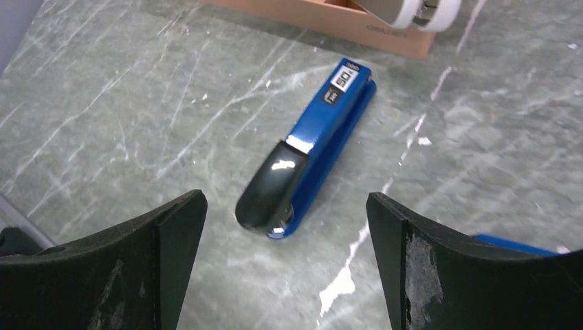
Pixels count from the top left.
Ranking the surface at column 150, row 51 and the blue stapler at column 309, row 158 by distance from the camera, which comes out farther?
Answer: The surface at column 150, row 51 is deeper.
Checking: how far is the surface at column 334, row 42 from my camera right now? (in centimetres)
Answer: Maybe 26.5 centimetres.
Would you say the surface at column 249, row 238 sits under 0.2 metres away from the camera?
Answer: No
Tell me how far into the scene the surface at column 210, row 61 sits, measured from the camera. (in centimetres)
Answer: It's 30.0 centimetres away.
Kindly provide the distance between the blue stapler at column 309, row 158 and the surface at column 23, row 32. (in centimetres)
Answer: Just about 46.2 centimetres.
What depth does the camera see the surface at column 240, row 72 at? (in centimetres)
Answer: 28.7 centimetres, roughly.
